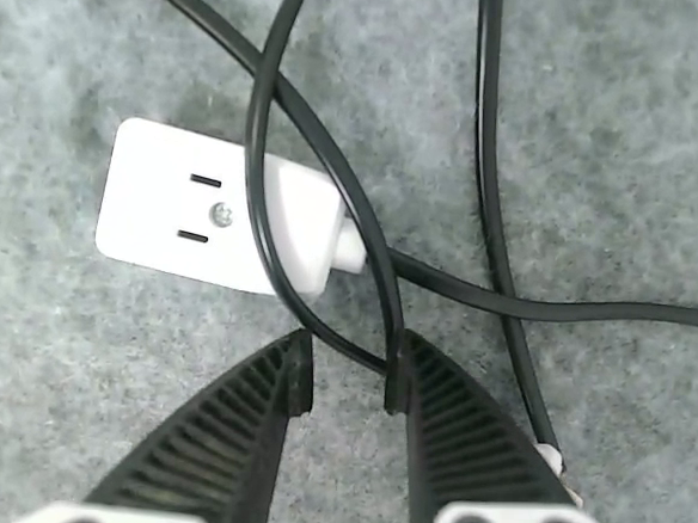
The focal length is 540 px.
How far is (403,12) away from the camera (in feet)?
0.418

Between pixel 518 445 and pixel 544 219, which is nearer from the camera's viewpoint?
pixel 518 445

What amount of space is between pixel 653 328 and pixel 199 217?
121 millimetres

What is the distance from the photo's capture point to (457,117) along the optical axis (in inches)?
5.20

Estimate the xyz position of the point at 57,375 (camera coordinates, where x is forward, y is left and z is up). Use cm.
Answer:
(13.8, 7.3, -2.9)

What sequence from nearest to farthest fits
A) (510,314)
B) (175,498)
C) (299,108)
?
1. (175,498)
2. (299,108)
3. (510,314)

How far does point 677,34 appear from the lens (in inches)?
5.20

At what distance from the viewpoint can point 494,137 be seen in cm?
13.2

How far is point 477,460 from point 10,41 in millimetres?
133

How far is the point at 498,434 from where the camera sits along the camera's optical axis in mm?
92

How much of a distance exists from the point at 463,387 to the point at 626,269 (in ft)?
0.218

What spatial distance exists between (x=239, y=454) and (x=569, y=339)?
9.6 cm

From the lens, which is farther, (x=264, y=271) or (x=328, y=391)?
(x=328, y=391)

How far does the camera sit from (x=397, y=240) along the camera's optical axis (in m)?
0.137

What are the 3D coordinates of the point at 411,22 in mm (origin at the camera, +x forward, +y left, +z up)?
(128, -15, 57)

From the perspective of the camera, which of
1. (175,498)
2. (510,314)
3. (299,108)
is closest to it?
(175,498)

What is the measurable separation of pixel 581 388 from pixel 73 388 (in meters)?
0.133

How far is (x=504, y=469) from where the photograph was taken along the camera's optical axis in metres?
0.084

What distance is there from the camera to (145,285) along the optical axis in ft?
0.443

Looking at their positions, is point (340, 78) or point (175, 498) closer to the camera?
point (175, 498)

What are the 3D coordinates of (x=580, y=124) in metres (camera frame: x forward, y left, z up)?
(0.134, -0.058, 0.034)

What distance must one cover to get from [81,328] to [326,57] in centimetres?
9.0

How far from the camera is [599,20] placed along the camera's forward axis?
131mm
